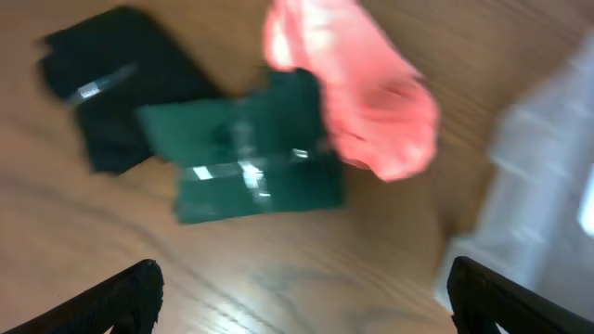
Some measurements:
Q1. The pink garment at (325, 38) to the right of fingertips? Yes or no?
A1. Yes

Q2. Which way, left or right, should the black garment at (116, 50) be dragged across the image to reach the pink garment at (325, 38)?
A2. Right

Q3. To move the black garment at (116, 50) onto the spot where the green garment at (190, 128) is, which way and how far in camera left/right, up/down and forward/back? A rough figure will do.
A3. 0.10m to the right; 0.09m down; 0.05m back

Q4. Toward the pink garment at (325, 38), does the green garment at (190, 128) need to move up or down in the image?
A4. Up

